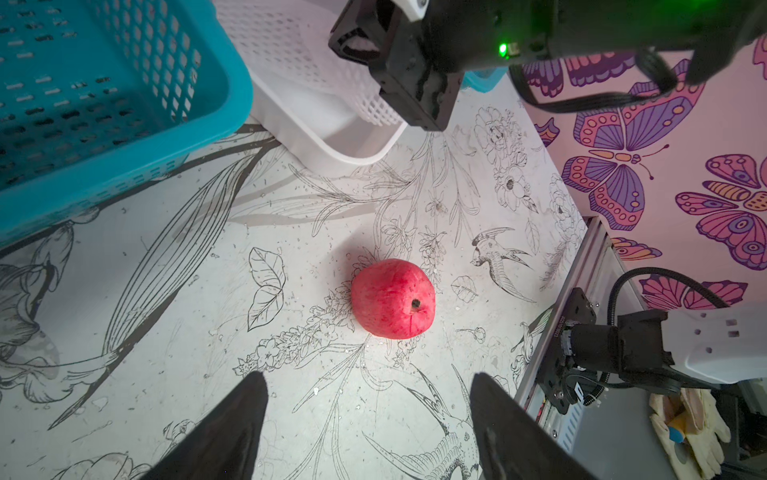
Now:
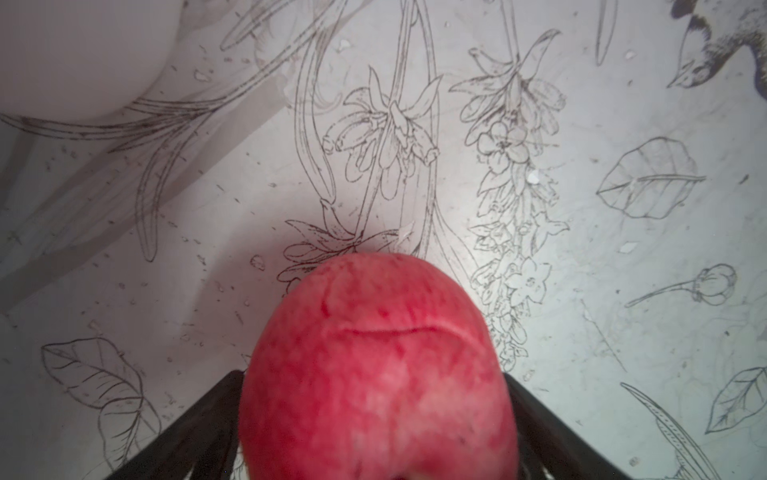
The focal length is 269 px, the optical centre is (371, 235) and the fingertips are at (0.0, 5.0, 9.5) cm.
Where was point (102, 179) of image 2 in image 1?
[311, 202]
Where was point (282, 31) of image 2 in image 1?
[380, 193]
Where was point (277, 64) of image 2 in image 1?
[376, 200]
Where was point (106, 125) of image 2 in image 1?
[320, 187]
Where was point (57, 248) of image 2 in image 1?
[282, 214]
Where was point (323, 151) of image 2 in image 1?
[380, 231]
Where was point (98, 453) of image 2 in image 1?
[246, 309]
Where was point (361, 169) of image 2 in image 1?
[389, 242]
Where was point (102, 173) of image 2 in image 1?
[311, 200]
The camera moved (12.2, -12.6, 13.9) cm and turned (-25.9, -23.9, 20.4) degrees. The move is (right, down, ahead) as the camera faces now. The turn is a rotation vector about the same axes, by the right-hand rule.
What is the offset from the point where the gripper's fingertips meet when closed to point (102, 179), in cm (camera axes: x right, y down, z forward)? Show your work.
Same point in image 1: (311, 202)
Lens distortion: small
Corrected for the turn = (311, 202) rotated by (25.9, 23.9, -20.4) degrees = (390, 71)
Disparity in x = 390 − 102 = 288 px
Pixels from centre = 390 − 371 = 19 px
Depth = (focal length × move right − pixels from centre × move ahead) ÷ disparity = (269 × 12.2 − 19 × 13.9) ÷ 288 = (3281.8 − 264.1) ÷ 288 = 3017.7 ÷ 288 = 10.5 cm
Right of the camera ≈ -10.5 cm
Down from the camera ≈ -2.0 cm
From the fingertips = (right, down, depth) − fingertips = (-10.5, -2.0, 10.5) − (0.0, 5.0, 9.5) = (-10.5, -7.0, 1.0) cm
Would closing now pinch that exact spot? no
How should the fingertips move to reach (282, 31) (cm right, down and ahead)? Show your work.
Same point in image 1: (380, 193)
Lens distortion: small
Corrected for the turn = (380, 193) rotated by (25.9, 23.9, -20.4) degrees = (468, 11)
Disparity in x = 468 − 282 = 186 px
Pixels from centre = 468 − 371 = 97 px
Depth = (focal length × move right − pixels from centre × move ahead) ÷ disparity = (269 × 12.2 − 97 × 13.9) ÷ 186 = (3281.8 − 1348.3) ÷ 186 = 1933.5 ÷ 186 = 10.4 cm
Right of the camera ≈ -3.4 cm
Down from the camera ≈ -7.4 cm
From the fingertips = (right, down, depth) − fingertips = (-3.4, -7.4, 10.4) − (0.0, 5.0, 9.5) = (-3.4, -12.4, 0.9) cm
Would closing now pinch that exact spot? no
